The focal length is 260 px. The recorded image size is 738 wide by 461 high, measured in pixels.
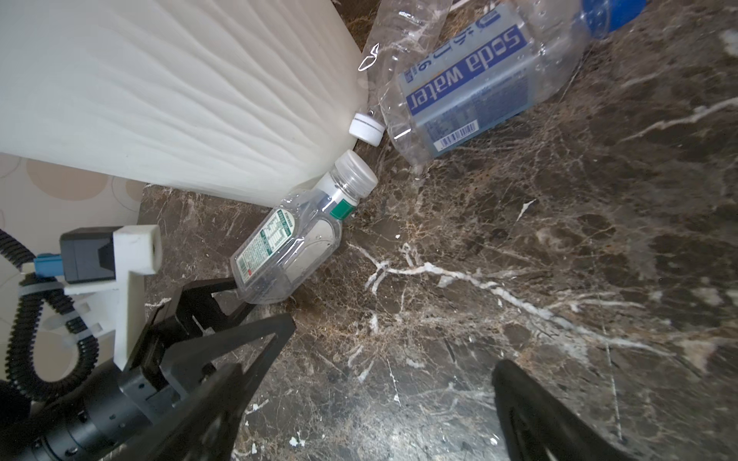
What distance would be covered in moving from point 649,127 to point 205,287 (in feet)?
1.211

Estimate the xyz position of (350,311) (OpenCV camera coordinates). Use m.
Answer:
(-0.018, 0.076, 0.250)

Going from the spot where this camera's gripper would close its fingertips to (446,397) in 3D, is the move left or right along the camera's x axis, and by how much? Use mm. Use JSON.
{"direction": "right", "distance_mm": 60}

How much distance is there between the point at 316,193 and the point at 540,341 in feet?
0.632

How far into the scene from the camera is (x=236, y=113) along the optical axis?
0.172m

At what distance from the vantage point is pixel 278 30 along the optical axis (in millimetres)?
168

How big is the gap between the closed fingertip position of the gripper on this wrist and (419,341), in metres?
0.131

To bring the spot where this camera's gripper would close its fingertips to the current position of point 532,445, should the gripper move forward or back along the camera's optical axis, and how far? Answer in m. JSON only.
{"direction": "back", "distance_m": 0.018}

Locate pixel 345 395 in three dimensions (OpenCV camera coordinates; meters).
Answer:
(-0.022, 0.146, 0.239)

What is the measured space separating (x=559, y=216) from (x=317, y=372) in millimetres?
245

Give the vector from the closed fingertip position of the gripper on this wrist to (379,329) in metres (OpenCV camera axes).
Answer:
(0.011, 0.035, 0.138)

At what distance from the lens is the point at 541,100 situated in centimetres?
18.4

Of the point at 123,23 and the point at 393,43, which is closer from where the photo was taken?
the point at 123,23

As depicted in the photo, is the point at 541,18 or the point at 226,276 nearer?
the point at 541,18

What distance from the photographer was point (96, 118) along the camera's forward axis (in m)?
0.135

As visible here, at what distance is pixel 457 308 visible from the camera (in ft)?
0.662

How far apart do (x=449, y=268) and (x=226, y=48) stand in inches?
8.04

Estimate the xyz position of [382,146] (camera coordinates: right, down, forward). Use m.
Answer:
(0.014, -0.077, 0.260)

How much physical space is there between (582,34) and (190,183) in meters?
0.285

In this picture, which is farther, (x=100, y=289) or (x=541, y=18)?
(x=100, y=289)

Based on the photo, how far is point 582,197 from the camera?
0.568 feet

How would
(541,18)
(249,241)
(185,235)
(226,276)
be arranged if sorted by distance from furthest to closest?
(185,235) → (226,276) → (249,241) → (541,18)

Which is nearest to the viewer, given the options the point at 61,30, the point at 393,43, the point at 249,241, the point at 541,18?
the point at 61,30

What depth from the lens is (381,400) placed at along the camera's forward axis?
0.726ft

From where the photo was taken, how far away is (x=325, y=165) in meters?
0.262

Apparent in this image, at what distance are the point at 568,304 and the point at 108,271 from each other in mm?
304

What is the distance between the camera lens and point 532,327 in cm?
17.6
